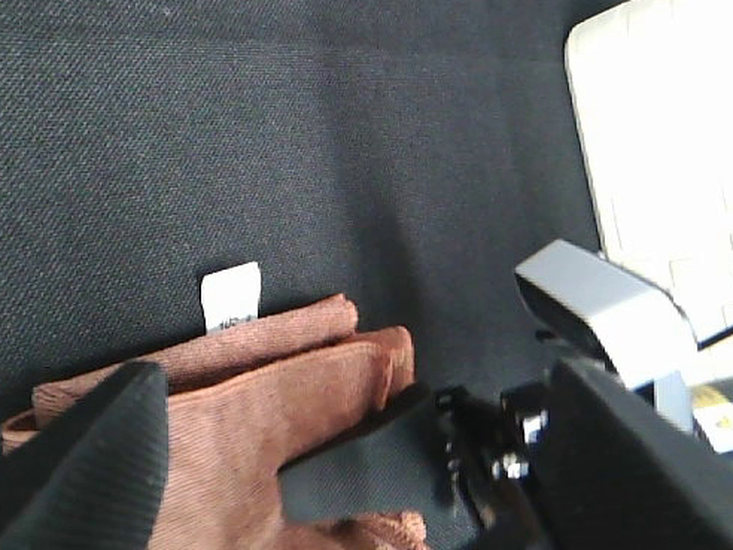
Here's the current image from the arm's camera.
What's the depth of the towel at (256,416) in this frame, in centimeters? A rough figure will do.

Looks like 30cm.

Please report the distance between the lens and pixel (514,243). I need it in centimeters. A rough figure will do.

46cm or so.

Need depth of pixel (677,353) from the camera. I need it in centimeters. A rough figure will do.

About 23cm.

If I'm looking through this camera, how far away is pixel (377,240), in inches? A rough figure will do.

Approximately 15in.

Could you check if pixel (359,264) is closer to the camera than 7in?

no

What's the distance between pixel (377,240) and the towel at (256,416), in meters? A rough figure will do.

The distance is about 0.11m.

